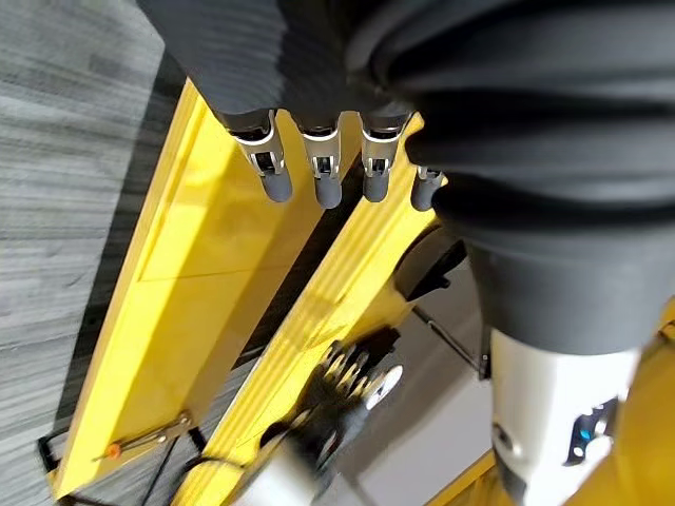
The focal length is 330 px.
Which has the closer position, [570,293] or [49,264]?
[570,293]

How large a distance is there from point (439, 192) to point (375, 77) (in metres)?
0.028

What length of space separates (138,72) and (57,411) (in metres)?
1.082

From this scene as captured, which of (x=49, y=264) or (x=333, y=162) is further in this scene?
(x=49, y=264)

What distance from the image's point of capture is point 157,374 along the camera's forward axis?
0.970m

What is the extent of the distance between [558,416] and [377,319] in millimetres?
551

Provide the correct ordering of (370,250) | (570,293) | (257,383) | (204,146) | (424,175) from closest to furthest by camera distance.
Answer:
(570,293) → (424,175) → (370,250) → (257,383) → (204,146)

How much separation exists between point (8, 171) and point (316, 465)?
745mm

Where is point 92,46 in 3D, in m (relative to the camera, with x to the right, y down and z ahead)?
(-0.433, -0.390, 0.565)

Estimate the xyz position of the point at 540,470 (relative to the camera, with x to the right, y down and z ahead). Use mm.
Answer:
(54, 54, 91)

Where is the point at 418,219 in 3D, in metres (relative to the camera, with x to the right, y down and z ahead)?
(0.093, -0.067, 0.415)

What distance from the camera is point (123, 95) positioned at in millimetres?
645

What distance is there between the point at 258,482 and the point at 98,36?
2.408 ft

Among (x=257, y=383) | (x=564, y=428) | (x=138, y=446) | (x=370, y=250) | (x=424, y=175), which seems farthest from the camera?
(x=138, y=446)

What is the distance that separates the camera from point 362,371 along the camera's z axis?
0.463 m

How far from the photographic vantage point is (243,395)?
51.2cm

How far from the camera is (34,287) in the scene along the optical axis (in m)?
0.762

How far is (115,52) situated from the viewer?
23.33 inches

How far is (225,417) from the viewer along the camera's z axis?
537 mm

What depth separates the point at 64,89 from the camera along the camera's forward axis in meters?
0.576

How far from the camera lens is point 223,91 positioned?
86 millimetres

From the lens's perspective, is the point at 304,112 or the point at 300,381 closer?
the point at 304,112

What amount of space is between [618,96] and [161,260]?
777 mm
